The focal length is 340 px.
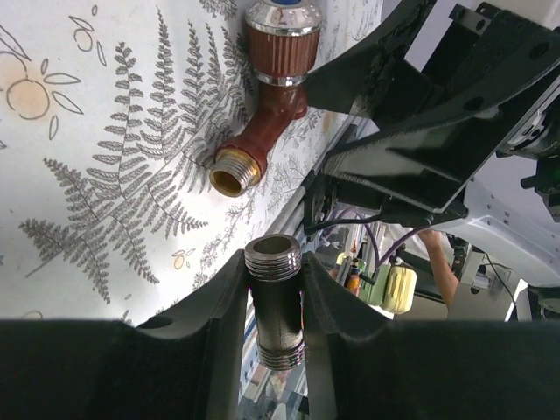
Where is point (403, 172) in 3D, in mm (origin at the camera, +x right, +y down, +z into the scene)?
(72, -25, 200)

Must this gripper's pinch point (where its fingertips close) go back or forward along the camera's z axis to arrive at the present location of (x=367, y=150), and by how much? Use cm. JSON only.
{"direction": "forward", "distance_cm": 3.4}

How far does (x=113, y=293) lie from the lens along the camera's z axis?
0.132 metres

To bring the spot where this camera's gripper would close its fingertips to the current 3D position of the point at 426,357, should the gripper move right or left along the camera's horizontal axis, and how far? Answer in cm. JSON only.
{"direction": "right", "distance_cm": 1.8}

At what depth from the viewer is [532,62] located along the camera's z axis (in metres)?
0.153

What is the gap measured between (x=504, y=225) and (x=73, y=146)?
431mm

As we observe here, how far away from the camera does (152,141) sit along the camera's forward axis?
134mm

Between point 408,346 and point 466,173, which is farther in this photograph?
point 466,173

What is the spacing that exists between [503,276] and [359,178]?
0.880 meters

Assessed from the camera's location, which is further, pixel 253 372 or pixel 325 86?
pixel 253 372

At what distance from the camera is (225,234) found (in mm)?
209

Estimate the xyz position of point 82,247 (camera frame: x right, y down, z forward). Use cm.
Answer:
(-6.7, 1.1, 11.4)

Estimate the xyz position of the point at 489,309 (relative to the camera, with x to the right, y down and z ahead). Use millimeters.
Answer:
(564, 258, 916)

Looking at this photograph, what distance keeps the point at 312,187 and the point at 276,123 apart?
0.170 m

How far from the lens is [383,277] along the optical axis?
10.953ft

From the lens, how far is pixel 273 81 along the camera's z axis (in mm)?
177

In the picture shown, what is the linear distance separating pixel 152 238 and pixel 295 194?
193mm

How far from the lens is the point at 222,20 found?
0.515 ft

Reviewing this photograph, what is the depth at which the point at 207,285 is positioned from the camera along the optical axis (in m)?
0.102

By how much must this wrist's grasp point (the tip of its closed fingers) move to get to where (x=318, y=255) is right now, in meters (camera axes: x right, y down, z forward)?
(0.057, 0.040, 0.343)

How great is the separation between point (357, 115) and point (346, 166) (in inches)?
3.69

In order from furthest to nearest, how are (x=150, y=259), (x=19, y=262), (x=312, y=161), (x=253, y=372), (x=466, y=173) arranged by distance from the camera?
(x=312, y=161)
(x=253, y=372)
(x=466, y=173)
(x=150, y=259)
(x=19, y=262)

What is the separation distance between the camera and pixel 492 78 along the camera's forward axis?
0.538 feet

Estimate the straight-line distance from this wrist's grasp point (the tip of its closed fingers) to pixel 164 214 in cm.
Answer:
5.2

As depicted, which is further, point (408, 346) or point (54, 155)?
point (54, 155)

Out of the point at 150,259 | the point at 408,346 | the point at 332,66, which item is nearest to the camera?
the point at 408,346

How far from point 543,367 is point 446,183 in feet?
0.603
